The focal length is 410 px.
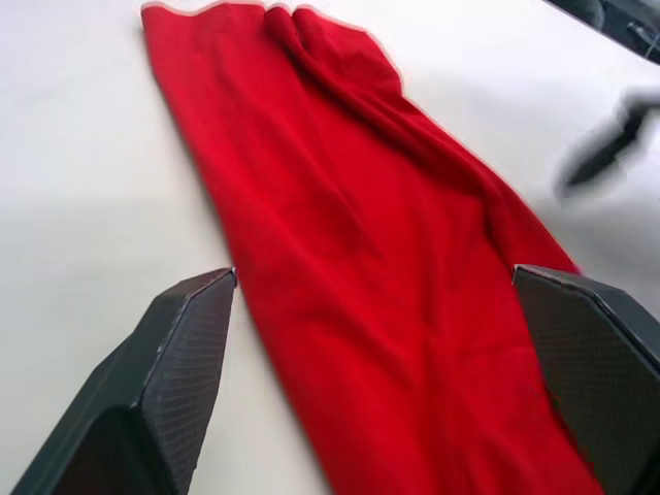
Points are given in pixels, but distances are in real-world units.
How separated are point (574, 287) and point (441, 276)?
0.14 meters

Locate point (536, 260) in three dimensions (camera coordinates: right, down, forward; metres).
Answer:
(0.125, 0.008, 0.244)

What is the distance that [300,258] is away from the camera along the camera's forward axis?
0.19 meters

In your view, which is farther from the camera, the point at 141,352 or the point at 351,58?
the point at 351,58

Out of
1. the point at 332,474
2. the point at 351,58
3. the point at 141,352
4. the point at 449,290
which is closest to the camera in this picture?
the point at 141,352

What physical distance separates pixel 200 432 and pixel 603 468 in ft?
0.23

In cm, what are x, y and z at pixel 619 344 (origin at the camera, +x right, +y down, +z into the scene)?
(4.6, 1.6, 6.3)

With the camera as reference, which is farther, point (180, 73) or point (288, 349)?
point (180, 73)

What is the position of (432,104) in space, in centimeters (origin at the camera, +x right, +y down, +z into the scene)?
(8.3, -11.5, 32.7)

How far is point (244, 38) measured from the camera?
0.30m

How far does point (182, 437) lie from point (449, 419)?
12.7cm

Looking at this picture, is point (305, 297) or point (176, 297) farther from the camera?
point (305, 297)

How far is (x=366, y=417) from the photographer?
15.4 centimetres

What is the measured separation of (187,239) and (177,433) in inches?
5.51

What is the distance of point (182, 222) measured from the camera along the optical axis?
0.652 feet

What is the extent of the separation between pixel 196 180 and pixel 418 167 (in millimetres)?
142

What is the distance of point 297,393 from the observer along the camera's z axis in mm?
157

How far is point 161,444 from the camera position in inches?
2.34

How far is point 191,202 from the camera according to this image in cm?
20.8

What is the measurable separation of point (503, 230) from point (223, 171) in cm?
17.0

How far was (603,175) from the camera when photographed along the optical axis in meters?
0.28

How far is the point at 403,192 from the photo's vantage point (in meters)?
0.25

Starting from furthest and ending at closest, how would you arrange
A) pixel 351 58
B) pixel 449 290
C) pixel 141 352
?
pixel 351 58 → pixel 449 290 → pixel 141 352
